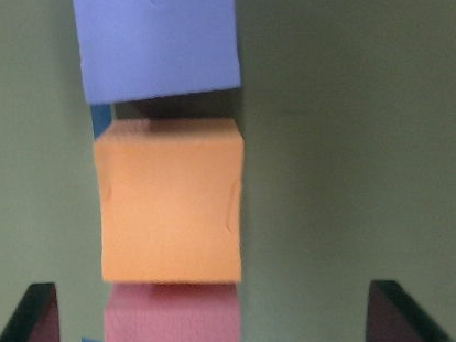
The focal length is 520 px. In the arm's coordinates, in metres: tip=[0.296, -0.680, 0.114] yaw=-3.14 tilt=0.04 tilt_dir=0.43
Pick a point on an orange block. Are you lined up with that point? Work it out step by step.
Orange block: at (170, 174)
Where the gripper would land: (211, 236)
Error right in the image: about -0.016 m
Error up in the image: about 0.025 m
Image right, in the arm's axes = (cos(yaw), sin(yaw)) = (cos(-3.14), sin(-3.14)) = (-1.000, -0.002)
Image up, in the arm's axes = (-sin(yaw), cos(yaw)) = (0.002, -1.000)
Move = error right * image right + error up * image up = -0.016 * (-1.000, -0.002) + 0.025 * (0.002, -1.000) = (0.016, -0.025) m
New position = tip + move = (0.296, -0.680) + (0.016, -0.025) = (0.312, -0.705) m
Distance to move = sqrt(0.016^2 + (-0.025)^2) = 0.030 m
Lined up (within 0.02 m)? 0.030 >= 0.02, so no
